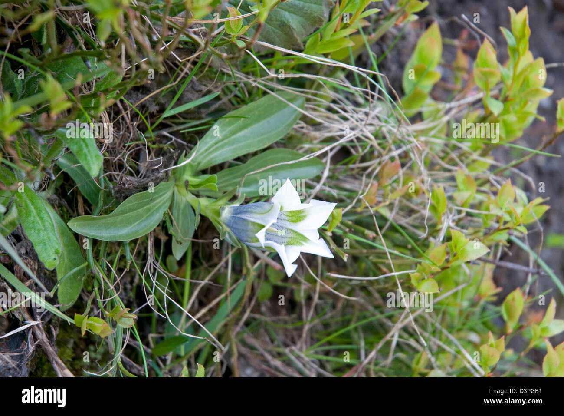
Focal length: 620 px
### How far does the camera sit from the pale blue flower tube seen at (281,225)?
253 millimeters

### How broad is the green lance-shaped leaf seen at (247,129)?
21 millimeters

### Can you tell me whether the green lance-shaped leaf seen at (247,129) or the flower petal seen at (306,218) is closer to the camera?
the flower petal

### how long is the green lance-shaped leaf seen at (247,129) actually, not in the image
59 millimeters

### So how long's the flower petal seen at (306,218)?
25 millimeters

